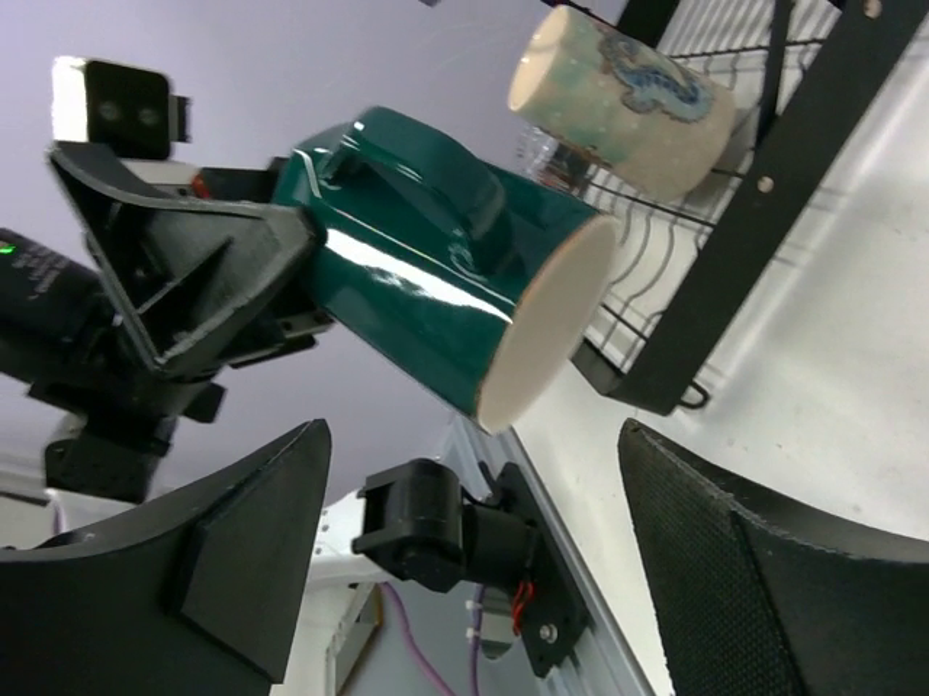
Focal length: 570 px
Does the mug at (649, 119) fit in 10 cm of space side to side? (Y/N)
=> Y
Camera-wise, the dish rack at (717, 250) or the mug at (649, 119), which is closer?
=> Pretty sure it's the dish rack.
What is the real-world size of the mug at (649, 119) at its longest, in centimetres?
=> It's 15.2 cm long.
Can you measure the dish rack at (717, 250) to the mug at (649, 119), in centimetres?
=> Just about 11.4 cm.
